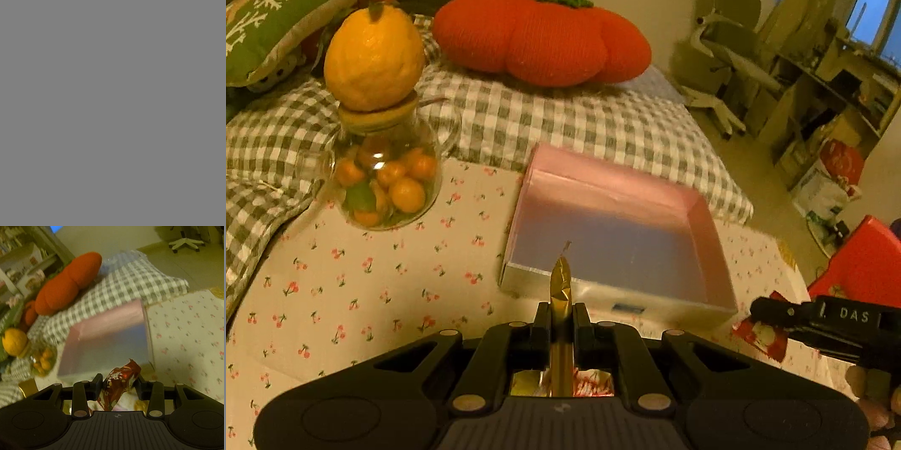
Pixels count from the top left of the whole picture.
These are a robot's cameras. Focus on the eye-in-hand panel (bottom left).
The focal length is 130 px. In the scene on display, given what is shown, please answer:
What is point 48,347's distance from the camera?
458mm

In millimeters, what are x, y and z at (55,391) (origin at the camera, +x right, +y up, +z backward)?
(-39, -36, -76)

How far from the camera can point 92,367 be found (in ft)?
1.104

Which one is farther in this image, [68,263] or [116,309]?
[68,263]

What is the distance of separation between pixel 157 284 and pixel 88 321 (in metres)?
0.252

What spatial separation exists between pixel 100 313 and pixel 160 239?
2.125 meters

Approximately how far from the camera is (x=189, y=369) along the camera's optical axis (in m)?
0.211

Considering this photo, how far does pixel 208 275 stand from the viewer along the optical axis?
80.7cm

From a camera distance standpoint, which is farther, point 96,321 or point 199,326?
point 96,321

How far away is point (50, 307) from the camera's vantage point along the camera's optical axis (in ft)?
1.458

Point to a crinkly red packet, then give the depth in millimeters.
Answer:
[118, 384], 117 millimeters

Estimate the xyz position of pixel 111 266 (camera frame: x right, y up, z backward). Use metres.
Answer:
(-0.008, 0.354, -0.570)

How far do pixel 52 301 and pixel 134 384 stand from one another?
0.427 metres

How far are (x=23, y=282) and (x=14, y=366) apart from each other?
43.38 inches

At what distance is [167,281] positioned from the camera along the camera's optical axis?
34.4 centimetres

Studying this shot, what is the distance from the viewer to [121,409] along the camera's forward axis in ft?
0.723

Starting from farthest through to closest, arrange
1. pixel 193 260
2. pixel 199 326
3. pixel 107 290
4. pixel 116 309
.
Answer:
pixel 193 260, pixel 107 290, pixel 116 309, pixel 199 326

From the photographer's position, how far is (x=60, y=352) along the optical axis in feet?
1.525
